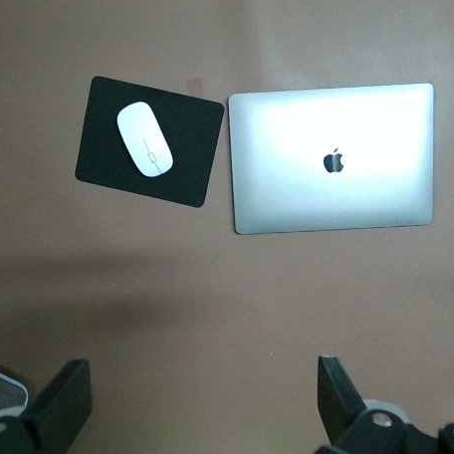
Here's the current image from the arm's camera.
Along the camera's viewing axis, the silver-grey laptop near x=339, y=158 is 22.8 inches out.
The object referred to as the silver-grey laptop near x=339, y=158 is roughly 11.8 inches long.
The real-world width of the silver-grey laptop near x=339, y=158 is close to 8.2 inches.
